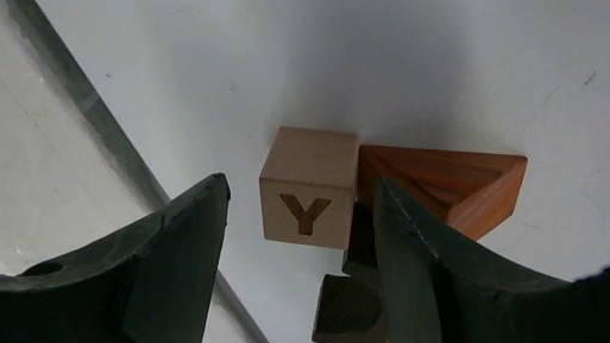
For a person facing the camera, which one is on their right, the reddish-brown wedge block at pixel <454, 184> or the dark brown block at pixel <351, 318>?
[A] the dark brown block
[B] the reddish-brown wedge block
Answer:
A
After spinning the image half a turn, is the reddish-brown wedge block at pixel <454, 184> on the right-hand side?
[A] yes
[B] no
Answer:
B
